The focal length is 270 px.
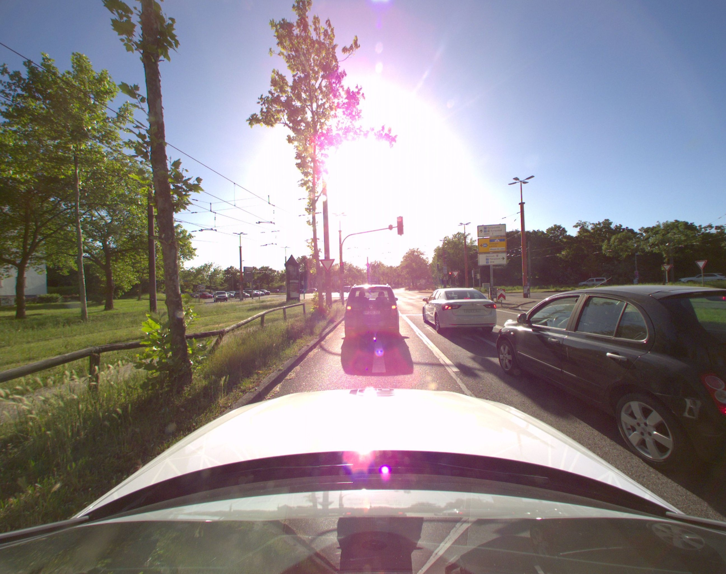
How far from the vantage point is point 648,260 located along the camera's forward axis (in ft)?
182

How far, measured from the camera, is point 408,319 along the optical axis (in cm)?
1237

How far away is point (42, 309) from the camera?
92.8 ft

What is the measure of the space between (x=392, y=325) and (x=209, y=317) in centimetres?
1229

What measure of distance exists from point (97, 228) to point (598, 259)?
268 ft

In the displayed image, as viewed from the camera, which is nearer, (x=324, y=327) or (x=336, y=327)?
(x=324, y=327)

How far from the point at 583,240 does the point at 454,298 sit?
233ft

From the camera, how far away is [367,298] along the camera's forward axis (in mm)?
9910

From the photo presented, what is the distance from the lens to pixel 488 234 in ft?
72.5

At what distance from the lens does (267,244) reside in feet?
73.6

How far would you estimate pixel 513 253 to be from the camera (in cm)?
6521

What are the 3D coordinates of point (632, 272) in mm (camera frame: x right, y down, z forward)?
(54453, -2637, 56011)

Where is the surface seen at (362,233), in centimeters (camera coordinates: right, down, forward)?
(-36, -338, 1802)

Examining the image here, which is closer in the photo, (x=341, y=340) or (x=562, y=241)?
(x=341, y=340)

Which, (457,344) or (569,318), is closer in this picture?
(569,318)

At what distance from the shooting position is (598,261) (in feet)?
190

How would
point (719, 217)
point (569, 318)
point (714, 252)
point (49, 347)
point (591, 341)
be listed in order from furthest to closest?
point (714, 252)
point (719, 217)
point (49, 347)
point (569, 318)
point (591, 341)

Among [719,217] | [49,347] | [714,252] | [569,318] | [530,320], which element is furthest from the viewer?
[714,252]

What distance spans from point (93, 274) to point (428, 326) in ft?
149

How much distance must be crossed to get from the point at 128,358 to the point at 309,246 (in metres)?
7.74

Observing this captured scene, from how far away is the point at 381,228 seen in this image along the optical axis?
17506 mm

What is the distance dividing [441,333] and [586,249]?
7048 centimetres

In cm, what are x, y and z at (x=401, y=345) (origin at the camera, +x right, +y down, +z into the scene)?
(85, 153, 702)
